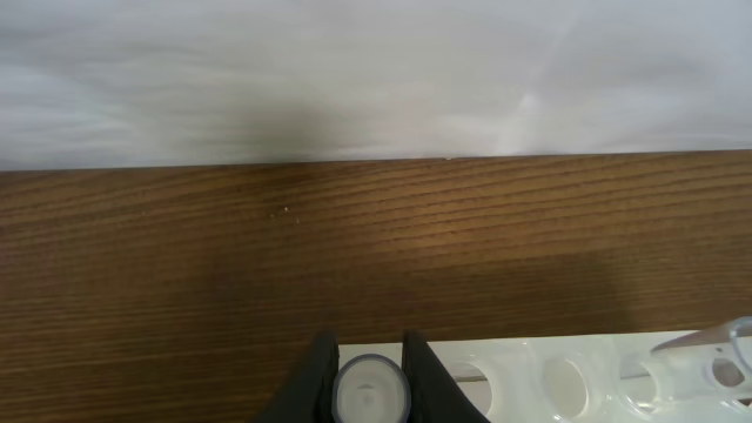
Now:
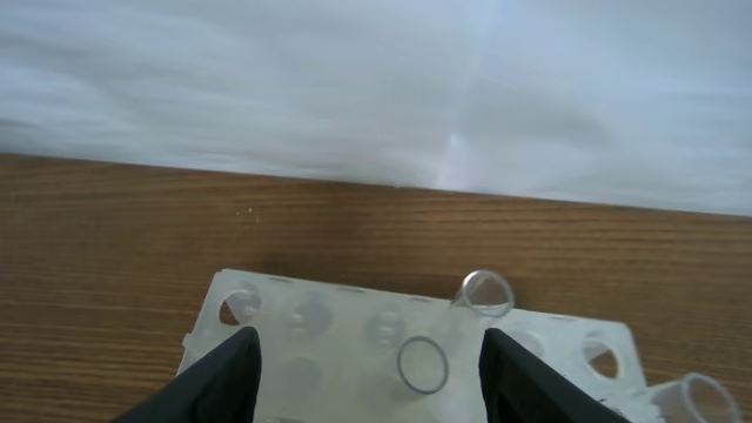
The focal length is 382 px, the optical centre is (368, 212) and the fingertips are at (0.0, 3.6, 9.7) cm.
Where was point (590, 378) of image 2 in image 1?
out of view
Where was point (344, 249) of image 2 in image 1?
[408, 243]
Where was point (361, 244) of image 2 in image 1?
[425, 234]
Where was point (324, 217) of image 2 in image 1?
[376, 207]
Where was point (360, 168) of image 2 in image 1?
[407, 142]
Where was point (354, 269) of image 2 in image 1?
[425, 265]
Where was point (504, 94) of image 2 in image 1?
[598, 37]
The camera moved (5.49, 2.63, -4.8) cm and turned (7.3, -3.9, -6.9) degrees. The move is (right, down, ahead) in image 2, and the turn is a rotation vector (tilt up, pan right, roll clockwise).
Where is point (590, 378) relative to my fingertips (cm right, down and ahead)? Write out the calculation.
In image 1: out of view, so can't triangulate
Estimated depth ~ 14.7 cm
Right of the camera = (x - centre x) * depth / focal length = (590 - 368) * 14.7 / 382 = 8.5 cm
Down from the camera = (y - centre y) * depth / focal length = (378 - 212) * 14.7 / 382 = 6.4 cm
From the fingertips = (right, down, depth) - fingertips = (8.5, 6.4, 14.7) - (0.0, 3.6, 9.7) = (8.5, 2.8, 5.0) cm
If I closed now, would that point be between the fingertips? no
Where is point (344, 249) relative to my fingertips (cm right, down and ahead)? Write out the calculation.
In image 1: (408, 243)
Lens distortion: small
Corrected for the turn = (408, 243) rotated by (-7.3, 3.9, 6.9) degrees = (428, 300)
Shift in x = 428 - 344 = 84 px
Pixels from centre = 428 - 368 = 60 px
Depth = (focal length * move right - pixels from centre * move ahead) / shift = (382 * 5.49 - 60 * (-4.8)) / 84 = (2097.18 - (-288)) / 84 = 2385.18 / 84 = 28.4 cm
Right of the camera = (x - centre x) * depth / focal length = (344 - 368) * 28.4 / 382 = -1.8 cm
Down from the camera = (y - centre y) * depth / focal length = (249 - 212) * 28.4 / 382 = 2.8 cm
From the fingertips = (right, down, depth) - fingertips = (-1.8, 2.8, 28.4) - (0.0, 3.6, 9.7) = (-1.8, -0.8, 18.7) cm
If I closed now, would that point be between the fingertips? no
